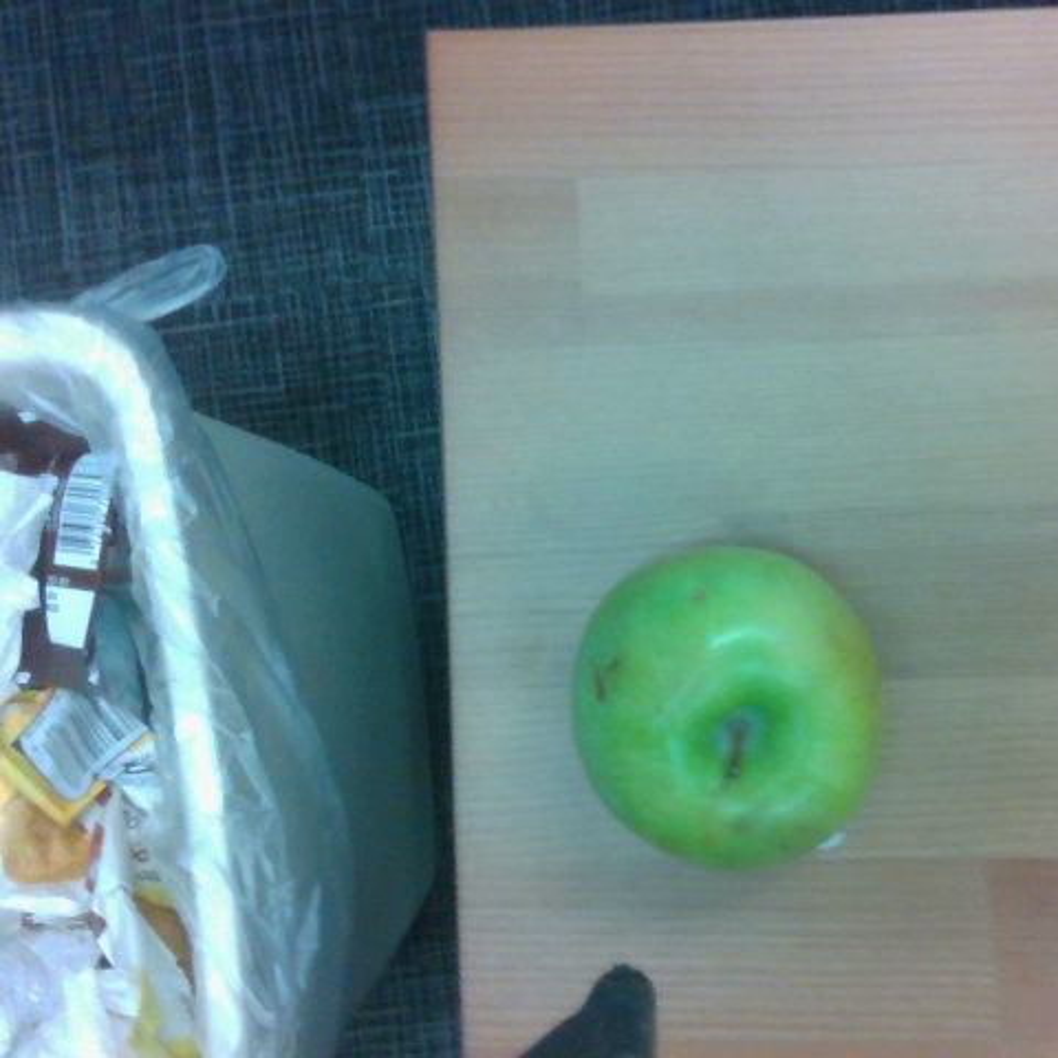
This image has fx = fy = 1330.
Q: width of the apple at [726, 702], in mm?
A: I'd say 66 mm.
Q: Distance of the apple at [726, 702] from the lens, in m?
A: Roughly 0.280 m from the viewpoint.
